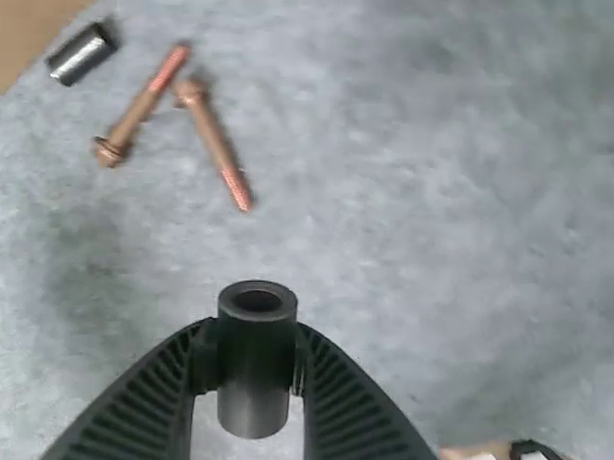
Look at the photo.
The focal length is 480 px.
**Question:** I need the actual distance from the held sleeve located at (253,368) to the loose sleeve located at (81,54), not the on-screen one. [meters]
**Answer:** 0.217

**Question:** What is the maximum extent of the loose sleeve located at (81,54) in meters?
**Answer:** 0.039

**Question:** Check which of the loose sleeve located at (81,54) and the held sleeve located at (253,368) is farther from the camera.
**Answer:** loose sleeve

